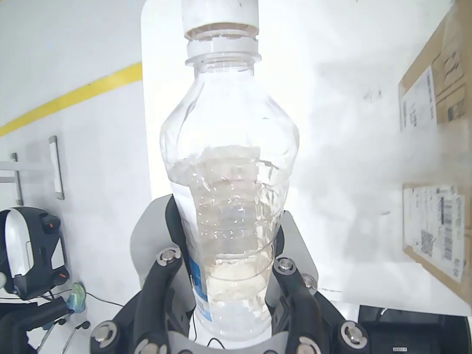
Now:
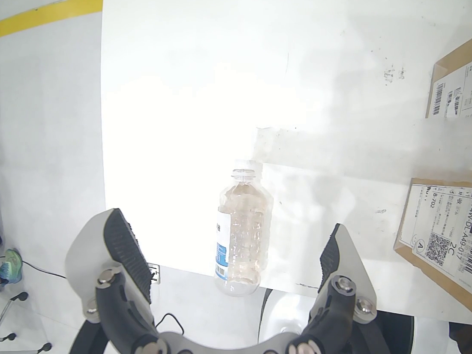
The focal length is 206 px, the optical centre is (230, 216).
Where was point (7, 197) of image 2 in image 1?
[75, 237]
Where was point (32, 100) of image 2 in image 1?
[93, 157]
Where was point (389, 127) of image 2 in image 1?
[374, 143]
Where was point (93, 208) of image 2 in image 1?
hidden
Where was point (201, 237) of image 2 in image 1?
hidden
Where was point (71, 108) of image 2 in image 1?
[123, 160]
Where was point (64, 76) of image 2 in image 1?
[117, 135]
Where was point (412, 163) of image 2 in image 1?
[402, 170]
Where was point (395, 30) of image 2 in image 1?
[365, 64]
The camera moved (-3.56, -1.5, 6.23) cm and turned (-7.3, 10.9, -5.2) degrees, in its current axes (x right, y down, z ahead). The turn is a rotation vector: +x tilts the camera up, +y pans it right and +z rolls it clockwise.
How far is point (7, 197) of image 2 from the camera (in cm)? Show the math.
Match in image 1: (75, 237)
Lens distortion: too large to triangulate
Depth by eye ≈ 120.5 cm
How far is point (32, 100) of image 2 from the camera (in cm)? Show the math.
Match in image 1: (93, 157)
Lens distortion: too large to triangulate
Depth by eye ≈ 100.9 cm
